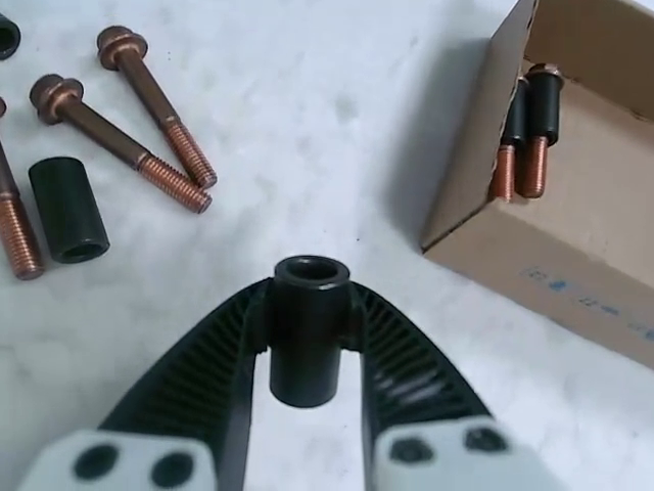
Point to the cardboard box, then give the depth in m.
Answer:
[552,270], 0.148 m

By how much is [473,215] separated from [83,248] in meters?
0.125

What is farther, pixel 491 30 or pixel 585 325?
pixel 491 30

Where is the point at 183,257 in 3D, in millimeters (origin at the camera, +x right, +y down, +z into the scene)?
(-49, 6, 165)

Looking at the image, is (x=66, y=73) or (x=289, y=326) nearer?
(x=289, y=326)

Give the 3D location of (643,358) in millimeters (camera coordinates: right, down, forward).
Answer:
(118, 43, 170)

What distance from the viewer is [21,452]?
13.1 cm

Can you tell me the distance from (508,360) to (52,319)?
153 millimetres

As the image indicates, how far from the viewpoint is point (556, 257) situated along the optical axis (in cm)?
14.2

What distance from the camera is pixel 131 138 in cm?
17.1

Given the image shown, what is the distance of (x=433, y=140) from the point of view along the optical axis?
206mm

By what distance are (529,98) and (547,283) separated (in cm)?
9.0

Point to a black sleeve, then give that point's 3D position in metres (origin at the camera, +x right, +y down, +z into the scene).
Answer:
[308, 353], at (-0.004, 0.029, 0.117)

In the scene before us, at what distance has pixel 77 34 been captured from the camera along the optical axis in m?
0.202

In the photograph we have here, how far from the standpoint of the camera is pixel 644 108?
8.88 inches

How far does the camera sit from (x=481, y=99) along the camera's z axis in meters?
0.199

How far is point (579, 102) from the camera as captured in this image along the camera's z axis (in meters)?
0.227

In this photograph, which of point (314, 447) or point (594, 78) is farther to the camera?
point (594, 78)

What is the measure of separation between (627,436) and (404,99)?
0.160m
